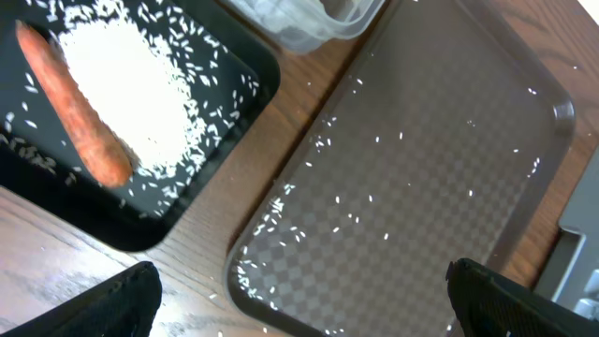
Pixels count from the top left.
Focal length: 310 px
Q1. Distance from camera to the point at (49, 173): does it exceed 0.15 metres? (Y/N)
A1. Y

